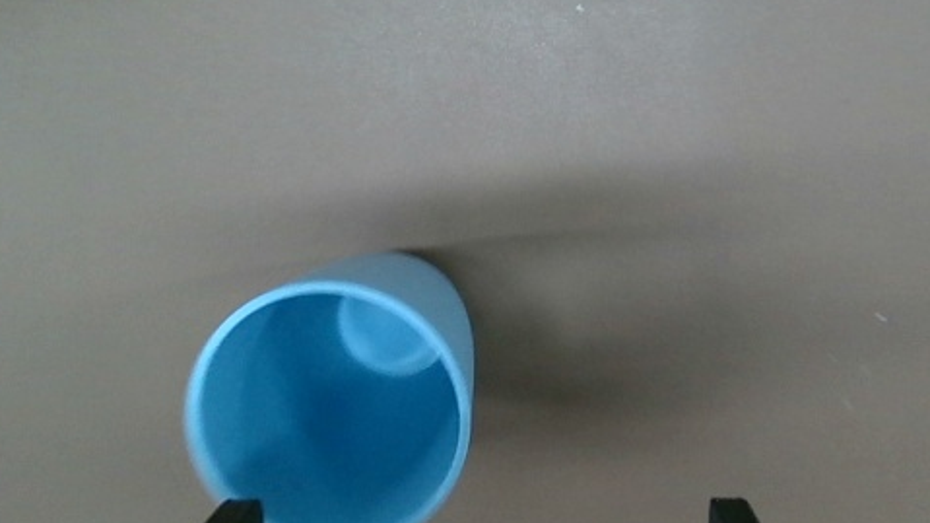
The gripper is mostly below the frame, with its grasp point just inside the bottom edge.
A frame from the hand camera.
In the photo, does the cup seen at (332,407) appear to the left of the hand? yes
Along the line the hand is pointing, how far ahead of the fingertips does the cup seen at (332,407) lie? Approx. 0.131 meters.
